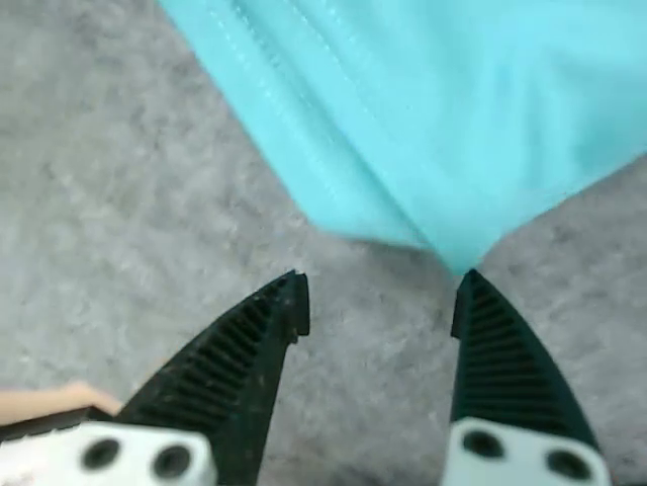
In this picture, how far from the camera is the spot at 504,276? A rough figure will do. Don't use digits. One hundred forty-six millimetres
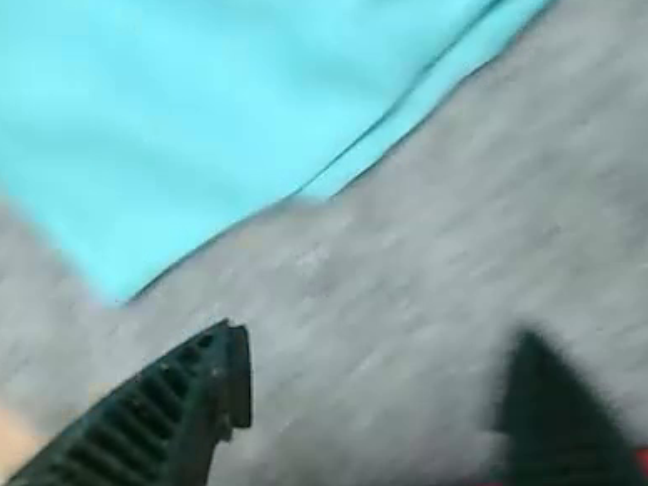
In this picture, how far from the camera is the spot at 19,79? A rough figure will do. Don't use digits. One hundred ninety millimetres
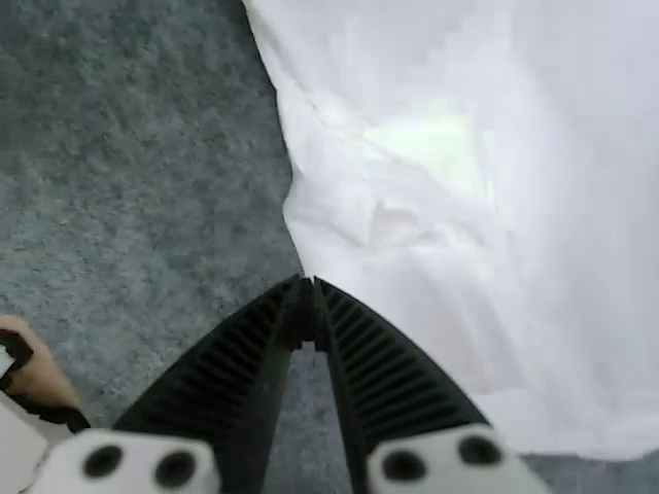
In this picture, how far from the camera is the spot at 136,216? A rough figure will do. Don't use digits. One hundred seventy-eight millimetres
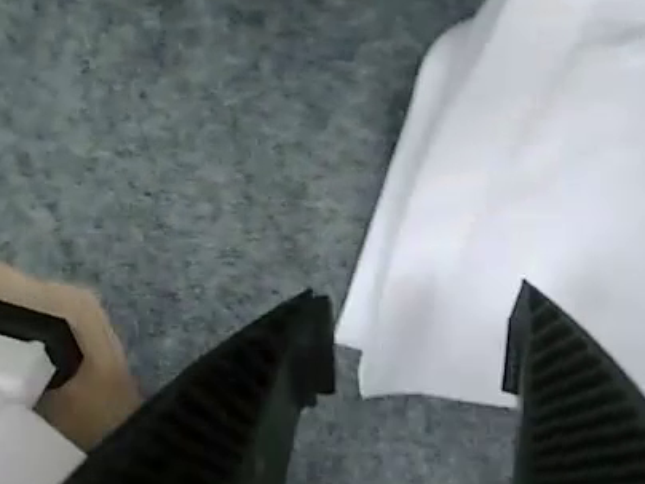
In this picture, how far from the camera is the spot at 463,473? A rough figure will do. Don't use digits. Two hundred five millimetres
